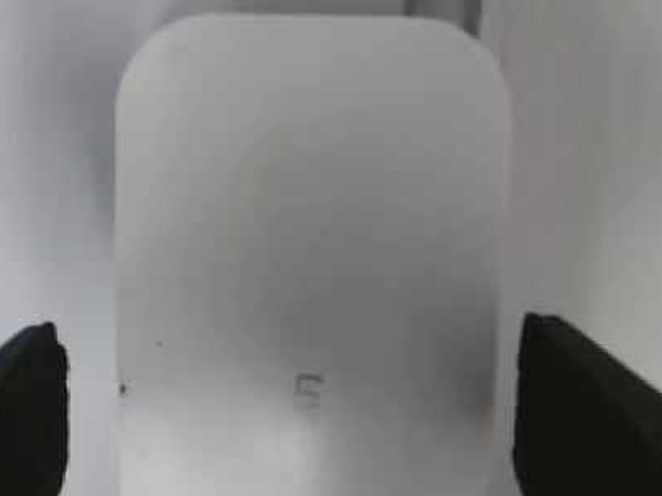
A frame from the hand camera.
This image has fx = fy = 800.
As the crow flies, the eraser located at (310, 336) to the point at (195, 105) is 4 centimetres.
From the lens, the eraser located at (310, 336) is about 13 centimetres away.
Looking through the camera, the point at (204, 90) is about 12 centimetres away.
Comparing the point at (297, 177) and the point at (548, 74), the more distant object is the point at (548, 74).
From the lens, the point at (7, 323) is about 17 centimetres away.
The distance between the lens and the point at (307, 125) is 12 centimetres.
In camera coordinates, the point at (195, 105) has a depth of 12 centimetres.
